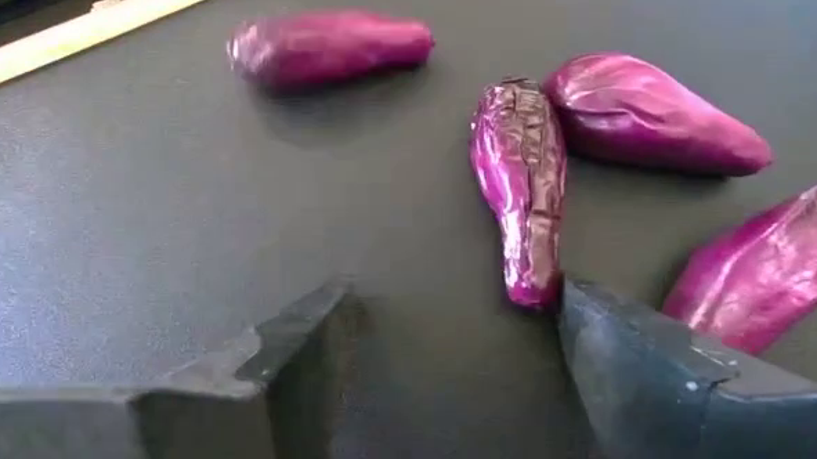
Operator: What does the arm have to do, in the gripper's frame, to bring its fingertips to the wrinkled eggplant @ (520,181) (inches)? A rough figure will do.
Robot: right 1, up 1, forward 0
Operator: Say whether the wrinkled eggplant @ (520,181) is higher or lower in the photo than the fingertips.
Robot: higher
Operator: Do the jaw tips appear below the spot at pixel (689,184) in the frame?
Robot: yes
